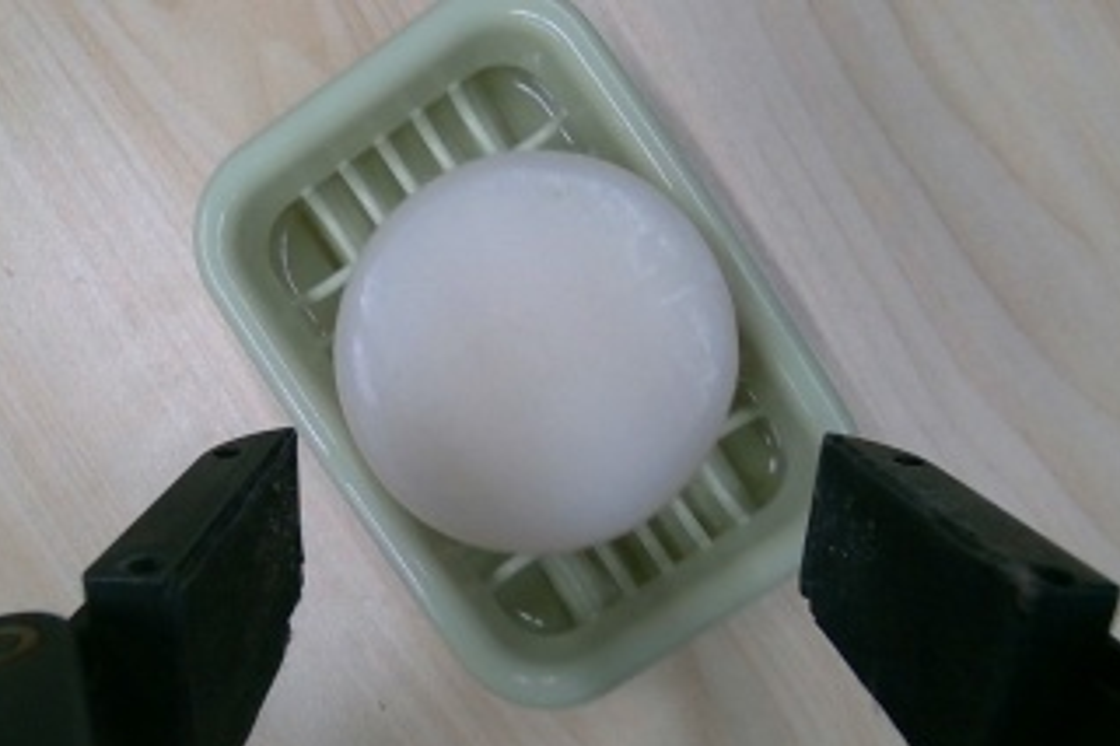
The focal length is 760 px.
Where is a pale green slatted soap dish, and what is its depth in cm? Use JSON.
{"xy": [498, 78], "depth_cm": 14.8}
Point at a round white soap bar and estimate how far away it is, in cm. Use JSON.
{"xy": [537, 327], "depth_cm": 11.4}
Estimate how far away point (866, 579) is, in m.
0.087
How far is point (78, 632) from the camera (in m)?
0.067
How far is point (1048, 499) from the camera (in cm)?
16.5
